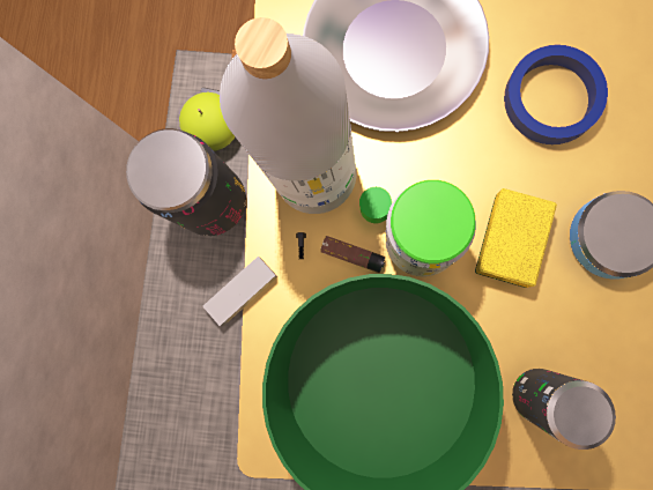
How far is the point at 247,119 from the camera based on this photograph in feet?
1.314

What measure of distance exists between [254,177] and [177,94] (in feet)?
0.425

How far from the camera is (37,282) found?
0.863m

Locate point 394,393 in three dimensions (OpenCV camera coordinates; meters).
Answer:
(0.068, 0.149, 0.617)

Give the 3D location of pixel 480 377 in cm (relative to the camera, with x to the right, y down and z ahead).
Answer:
(14.6, 12.6, 58.2)

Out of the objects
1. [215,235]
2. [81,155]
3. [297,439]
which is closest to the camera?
[297,439]

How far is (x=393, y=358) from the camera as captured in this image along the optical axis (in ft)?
2.037

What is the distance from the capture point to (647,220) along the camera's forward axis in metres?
0.587

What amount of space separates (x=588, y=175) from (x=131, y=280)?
0.859 m

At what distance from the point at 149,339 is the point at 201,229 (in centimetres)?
13.7

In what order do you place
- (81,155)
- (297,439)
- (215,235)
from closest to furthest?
(297,439), (215,235), (81,155)

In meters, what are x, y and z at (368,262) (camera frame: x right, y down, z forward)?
(0.042, 0.018, 0.621)

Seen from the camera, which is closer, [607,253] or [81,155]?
[607,253]

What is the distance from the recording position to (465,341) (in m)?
0.616

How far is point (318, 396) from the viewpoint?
24.50 inches

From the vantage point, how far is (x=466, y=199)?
51.3 cm

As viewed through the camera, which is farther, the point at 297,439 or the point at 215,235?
the point at 215,235

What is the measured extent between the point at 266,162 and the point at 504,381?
339mm

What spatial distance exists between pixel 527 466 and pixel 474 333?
16.8 centimetres

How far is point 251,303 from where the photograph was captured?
0.643 meters

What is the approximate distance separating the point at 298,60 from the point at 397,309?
1.052ft

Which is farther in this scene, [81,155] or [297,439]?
[81,155]

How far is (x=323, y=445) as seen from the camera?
61.6cm
